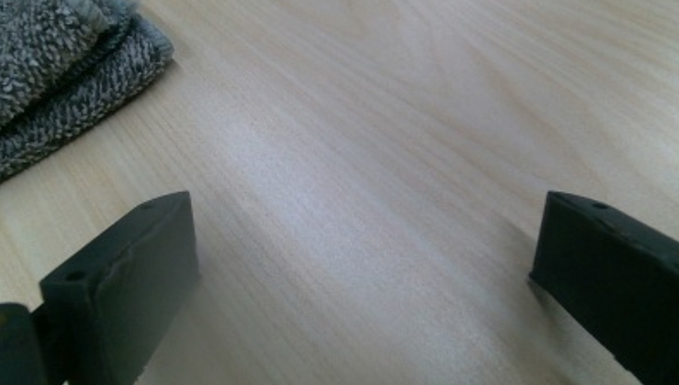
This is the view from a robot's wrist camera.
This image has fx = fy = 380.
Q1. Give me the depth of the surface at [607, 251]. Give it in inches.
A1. ~3 in

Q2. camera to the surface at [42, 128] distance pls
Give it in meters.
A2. ~0.11 m

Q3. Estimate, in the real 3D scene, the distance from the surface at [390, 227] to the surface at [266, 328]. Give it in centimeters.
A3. ~4 cm

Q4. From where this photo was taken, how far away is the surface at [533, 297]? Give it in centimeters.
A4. ~10 cm

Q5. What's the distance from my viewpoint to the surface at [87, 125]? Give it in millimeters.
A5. ~116 mm

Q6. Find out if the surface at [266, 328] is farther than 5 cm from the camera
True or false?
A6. true

